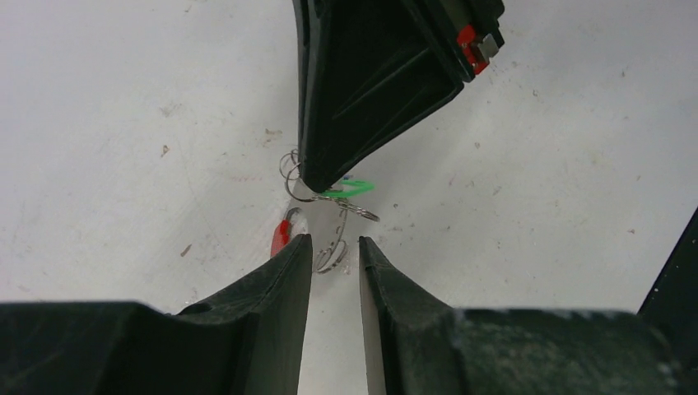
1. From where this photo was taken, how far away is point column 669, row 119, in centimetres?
Approximately 33.2 centimetres.
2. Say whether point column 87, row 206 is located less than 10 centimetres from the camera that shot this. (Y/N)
N.
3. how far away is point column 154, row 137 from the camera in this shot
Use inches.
Approximately 12.6 inches.
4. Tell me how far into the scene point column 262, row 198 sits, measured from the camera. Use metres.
Approximately 0.313 metres.
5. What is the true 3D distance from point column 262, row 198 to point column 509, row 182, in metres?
Approximately 0.221 metres.
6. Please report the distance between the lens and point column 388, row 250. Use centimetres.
Approximately 30.8 centimetres.
